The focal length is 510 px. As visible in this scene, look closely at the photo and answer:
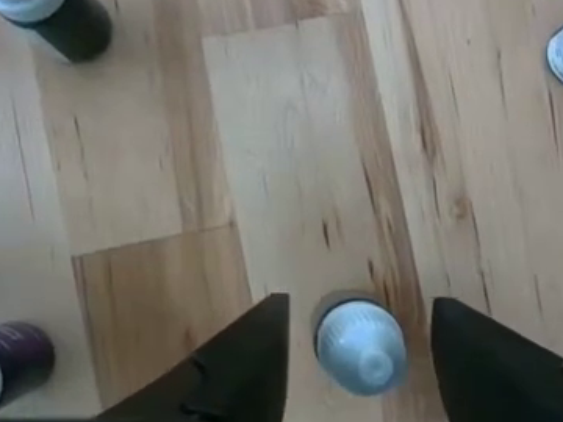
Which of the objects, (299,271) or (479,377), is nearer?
(479,377)

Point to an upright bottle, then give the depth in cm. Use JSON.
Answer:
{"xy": [358, 344], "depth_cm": 8.9}

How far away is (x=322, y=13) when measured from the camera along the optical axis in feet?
0.454

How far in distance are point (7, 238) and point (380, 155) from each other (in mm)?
100

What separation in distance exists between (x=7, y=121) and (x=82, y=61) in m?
0.025

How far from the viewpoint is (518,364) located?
0.070 m

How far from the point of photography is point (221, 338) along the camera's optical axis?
83 mm

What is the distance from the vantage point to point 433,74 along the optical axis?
0.136 metres

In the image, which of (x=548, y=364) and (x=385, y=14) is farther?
(x=385, y=14)

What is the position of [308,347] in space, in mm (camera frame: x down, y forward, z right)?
(36, 132, 7)

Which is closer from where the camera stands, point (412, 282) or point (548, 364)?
point (548, 364)

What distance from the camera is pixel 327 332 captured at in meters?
0.099

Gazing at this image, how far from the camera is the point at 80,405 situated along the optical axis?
13.3cm

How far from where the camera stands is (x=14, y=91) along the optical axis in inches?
5.49

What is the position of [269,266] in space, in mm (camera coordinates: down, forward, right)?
(15, 134, -3)

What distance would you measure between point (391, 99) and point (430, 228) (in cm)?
3.7

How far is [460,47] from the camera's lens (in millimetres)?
136
